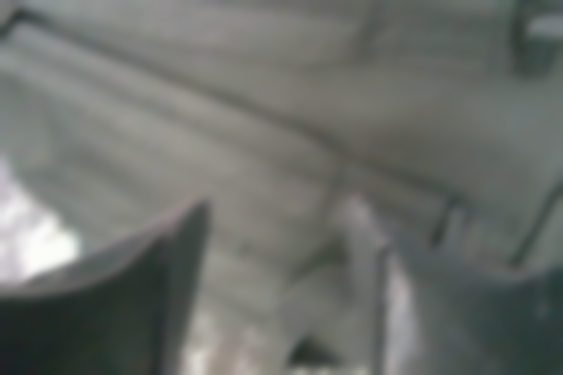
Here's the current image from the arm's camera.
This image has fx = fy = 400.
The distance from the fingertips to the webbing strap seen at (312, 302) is 10.0 cm.
